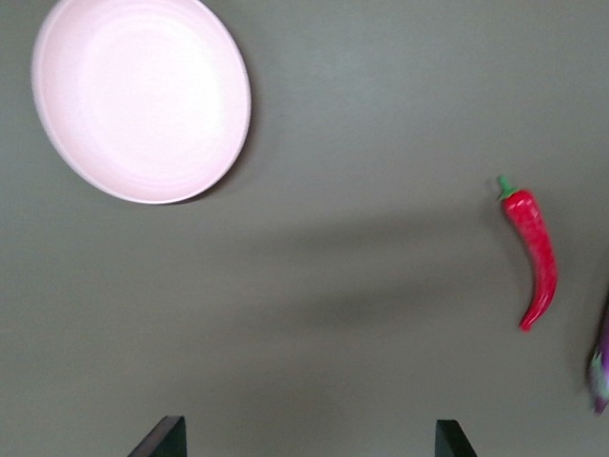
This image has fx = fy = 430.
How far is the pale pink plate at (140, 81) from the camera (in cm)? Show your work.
Real size ≈ 19.8 cm
Edges: (35, 101), (249, 101)
Size in the image = 249 - 35 = 214 px
Distance from the camera = focal length × real size / size in the image = 430 × 19.8 / 214 = 39.8 cm
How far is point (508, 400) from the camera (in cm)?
50.1
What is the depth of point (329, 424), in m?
0.513
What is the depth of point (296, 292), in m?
0.467
